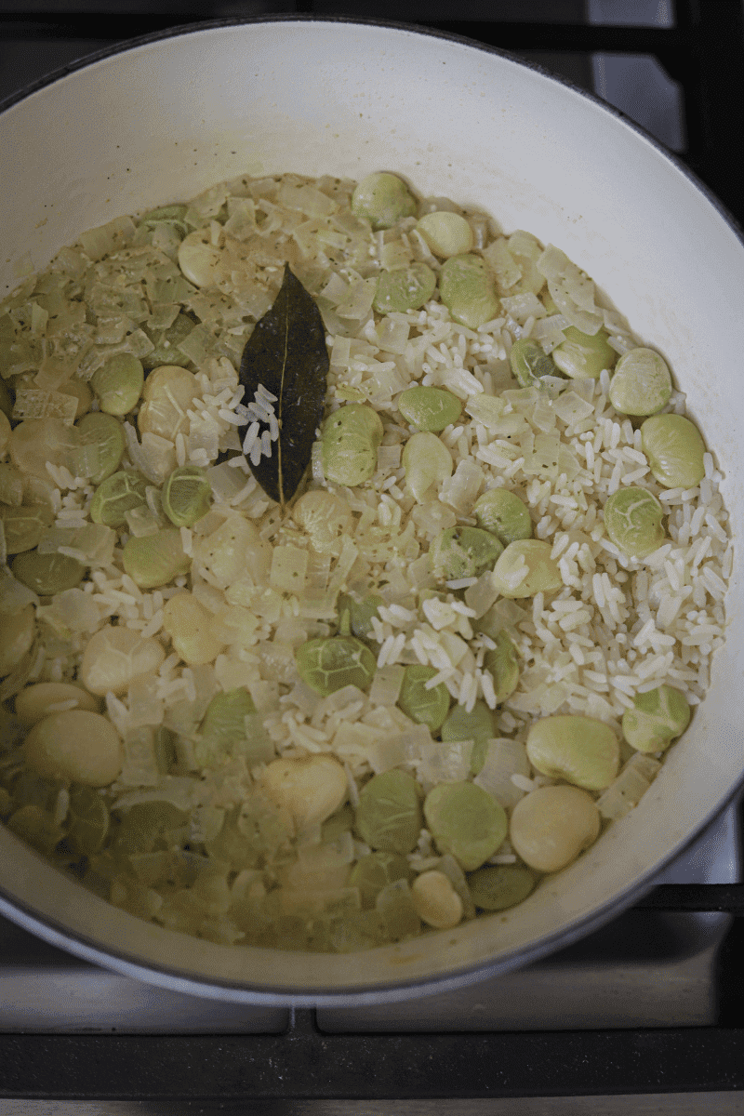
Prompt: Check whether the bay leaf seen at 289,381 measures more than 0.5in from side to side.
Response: Yes.

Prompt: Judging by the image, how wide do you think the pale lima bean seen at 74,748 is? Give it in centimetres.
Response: Maybe 1.9cm.

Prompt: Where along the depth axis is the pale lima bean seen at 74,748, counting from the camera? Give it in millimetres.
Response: The pale lima bean seen at 74,748 sits about 319mm away.

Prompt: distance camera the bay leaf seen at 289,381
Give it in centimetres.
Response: 36.2cm.

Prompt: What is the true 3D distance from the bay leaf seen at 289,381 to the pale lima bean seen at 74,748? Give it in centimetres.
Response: Roughly 12.5cm in a straight line.

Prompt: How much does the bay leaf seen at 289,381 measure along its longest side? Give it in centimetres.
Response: It measures roughly 7.3cm.

